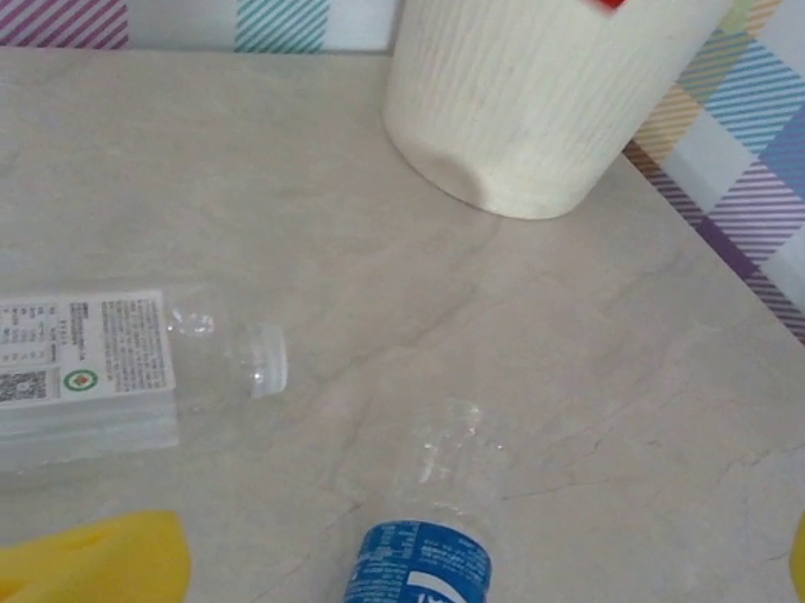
Seen by the camera, which item is not farther left, the blue-labelled bottle at 417,597 or the white-labelled bottle at 93,366?
The blue-labelled bottle
If this photo were rotated 90 degrees counterclockwise, would the white-labelled bottle at 93,366 be above or below the blue-labelled bottle at 417,597?
Below
